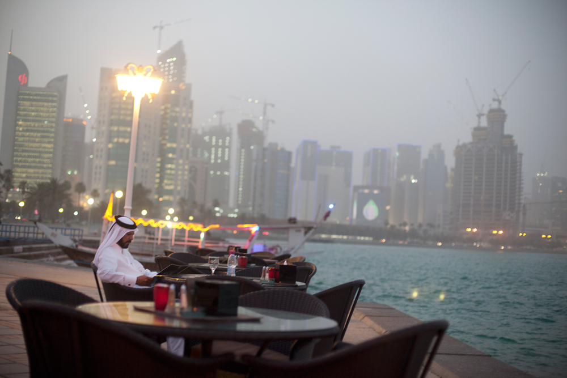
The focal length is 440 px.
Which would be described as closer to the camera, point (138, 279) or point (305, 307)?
point (305, 307)

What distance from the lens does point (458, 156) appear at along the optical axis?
77.2m

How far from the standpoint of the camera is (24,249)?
19047 millimetres

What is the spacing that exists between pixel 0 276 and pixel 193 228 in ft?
21.3

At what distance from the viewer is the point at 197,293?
1918 mm

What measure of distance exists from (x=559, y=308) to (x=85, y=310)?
1588cm

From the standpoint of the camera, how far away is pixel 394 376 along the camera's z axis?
1652 millimetres

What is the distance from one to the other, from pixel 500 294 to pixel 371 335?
22.2 metres

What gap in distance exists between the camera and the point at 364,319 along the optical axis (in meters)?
5.81

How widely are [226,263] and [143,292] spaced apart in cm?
325

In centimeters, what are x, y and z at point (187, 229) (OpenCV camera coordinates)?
(-316, 133, 1458)

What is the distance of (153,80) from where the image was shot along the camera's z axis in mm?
9625

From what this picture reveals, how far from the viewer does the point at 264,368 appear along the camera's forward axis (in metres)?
1.68

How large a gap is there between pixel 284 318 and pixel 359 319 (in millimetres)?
4154

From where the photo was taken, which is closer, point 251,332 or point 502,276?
point 251,332

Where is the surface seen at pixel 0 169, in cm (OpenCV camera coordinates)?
(-3445, -235, 5359)

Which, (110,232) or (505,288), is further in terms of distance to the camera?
(505,288)

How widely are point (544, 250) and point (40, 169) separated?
79062 millimetres

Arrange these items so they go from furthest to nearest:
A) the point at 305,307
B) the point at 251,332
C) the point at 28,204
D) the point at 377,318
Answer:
1. the point at 28,204
2. the point at 377,318
3. the point at 305,307
4. the point at 251,332

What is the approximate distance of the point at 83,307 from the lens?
1.86 m

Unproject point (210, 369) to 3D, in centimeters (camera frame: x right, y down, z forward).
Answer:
(-27, 66, 161)

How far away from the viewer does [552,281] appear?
1780 cm

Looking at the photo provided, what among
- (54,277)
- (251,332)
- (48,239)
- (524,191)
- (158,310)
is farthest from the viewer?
(48,239)
